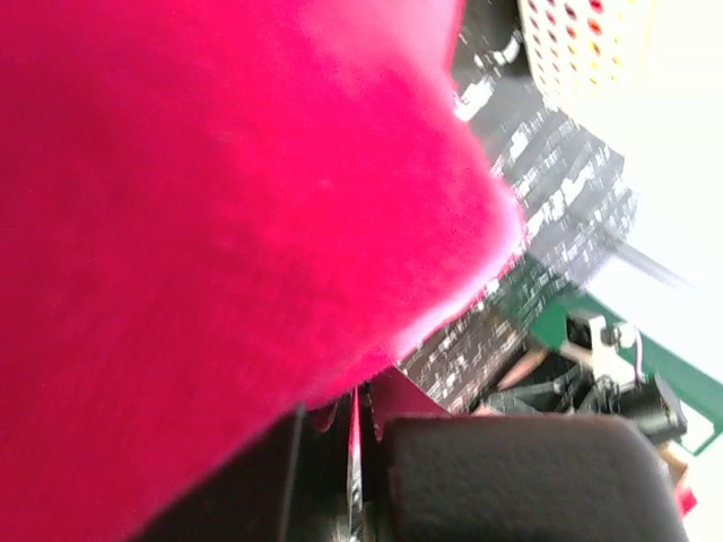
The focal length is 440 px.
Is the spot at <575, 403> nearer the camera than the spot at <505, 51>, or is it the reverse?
the spot at <505, 51>
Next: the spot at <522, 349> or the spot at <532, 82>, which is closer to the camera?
the spot at <532, 82>
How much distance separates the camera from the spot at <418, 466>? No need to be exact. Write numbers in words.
thirty-three millimetres
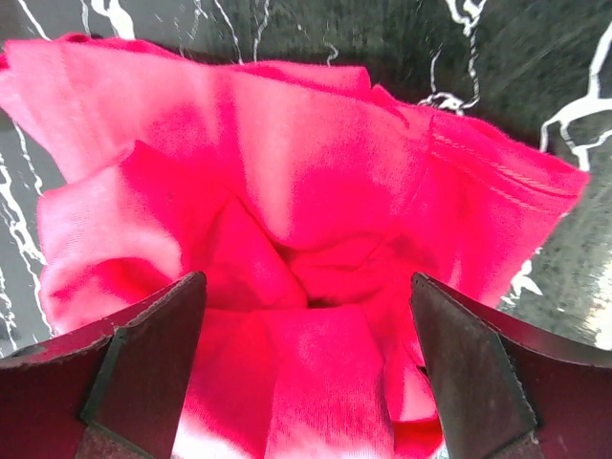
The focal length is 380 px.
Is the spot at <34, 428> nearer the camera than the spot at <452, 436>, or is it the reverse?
the spot at <34, 428>
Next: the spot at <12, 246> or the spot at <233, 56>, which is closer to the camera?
the spot at <233, 56>
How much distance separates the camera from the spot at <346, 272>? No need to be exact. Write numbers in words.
one hundred sixty-four millimetres
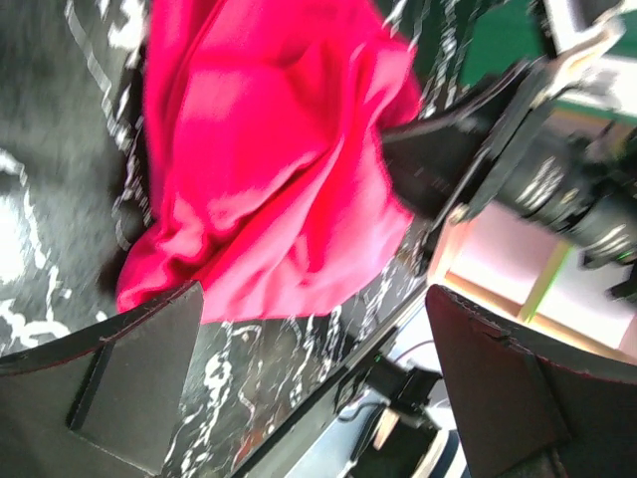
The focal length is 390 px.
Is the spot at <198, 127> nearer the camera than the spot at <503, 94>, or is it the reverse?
the spot at <198, 127>
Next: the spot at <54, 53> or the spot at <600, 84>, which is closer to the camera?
the spot at <54, 53>
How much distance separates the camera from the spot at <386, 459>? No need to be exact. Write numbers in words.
one thousand two hundred sixty-three millimetres
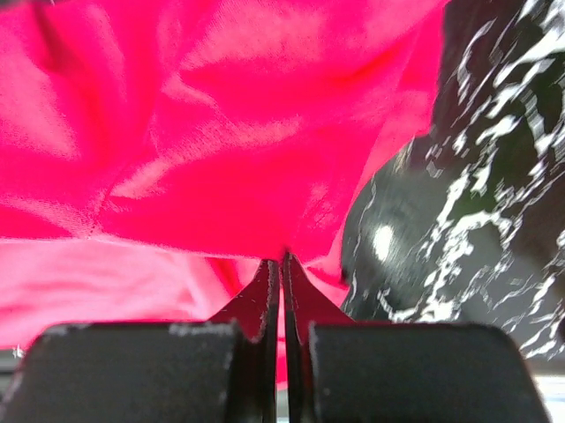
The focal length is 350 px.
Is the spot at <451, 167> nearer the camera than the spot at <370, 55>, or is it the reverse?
the spot at <370, 55>
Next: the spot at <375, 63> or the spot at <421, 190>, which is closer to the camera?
the spot at <375, 63>
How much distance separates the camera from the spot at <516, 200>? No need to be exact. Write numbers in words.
two hundred fifty-four millimetres
